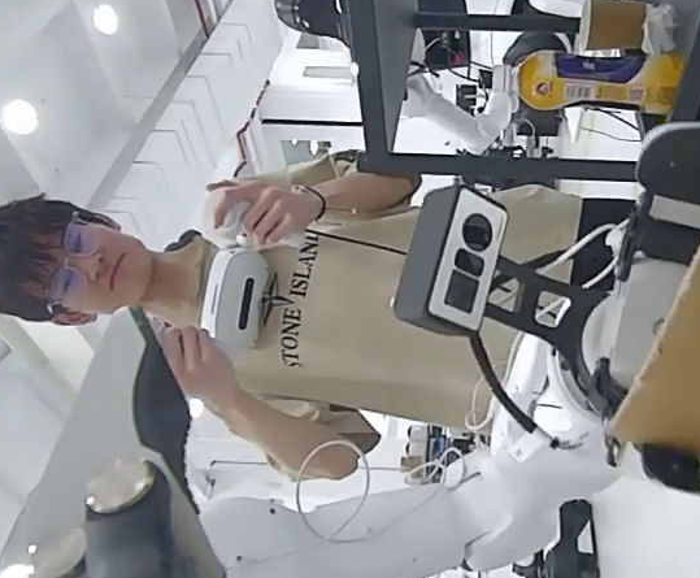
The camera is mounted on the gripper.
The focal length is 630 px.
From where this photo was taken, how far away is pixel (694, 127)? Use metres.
0.20
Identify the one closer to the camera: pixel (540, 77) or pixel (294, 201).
pixel (540, 77)
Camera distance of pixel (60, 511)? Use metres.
0.10
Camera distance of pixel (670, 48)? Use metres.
0.58
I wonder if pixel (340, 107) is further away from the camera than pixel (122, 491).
yes
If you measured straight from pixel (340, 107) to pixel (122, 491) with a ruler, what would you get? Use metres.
5.27
